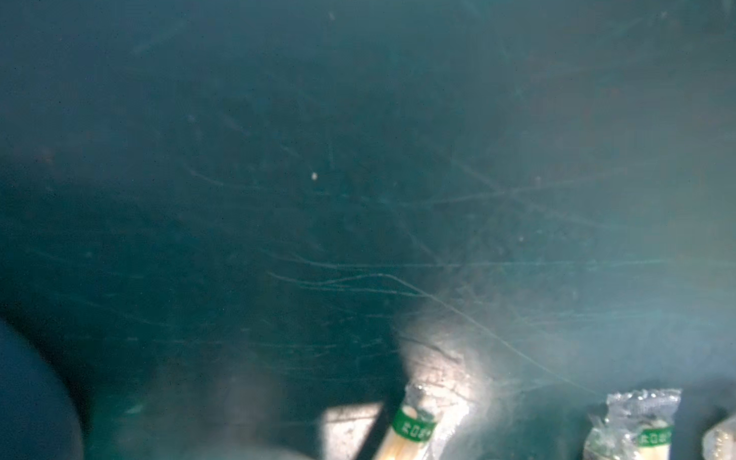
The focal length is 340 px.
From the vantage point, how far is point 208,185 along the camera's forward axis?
82 mm

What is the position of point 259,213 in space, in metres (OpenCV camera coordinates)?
(-0.026, -0.003, 0.084)

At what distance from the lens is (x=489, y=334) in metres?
0.09

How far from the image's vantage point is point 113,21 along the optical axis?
0.07 meters

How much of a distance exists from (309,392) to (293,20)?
8.6 centimetres

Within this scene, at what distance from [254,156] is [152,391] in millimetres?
67

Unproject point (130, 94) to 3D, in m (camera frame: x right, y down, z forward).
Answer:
(-0.051, -0.027, 0.078)

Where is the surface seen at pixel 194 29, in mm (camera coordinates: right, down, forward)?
(-36, -39, 76)

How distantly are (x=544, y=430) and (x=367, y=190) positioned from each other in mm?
91

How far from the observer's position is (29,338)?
87mm

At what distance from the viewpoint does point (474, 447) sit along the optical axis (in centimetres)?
10.1

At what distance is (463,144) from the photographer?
8.3 cm

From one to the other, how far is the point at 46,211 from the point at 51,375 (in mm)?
39

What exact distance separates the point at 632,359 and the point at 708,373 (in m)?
0.03

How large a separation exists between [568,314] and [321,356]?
0.233 feet

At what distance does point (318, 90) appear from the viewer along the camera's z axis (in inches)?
3.12

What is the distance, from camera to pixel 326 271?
8.8 cm

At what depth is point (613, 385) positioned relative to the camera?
0.10 metres
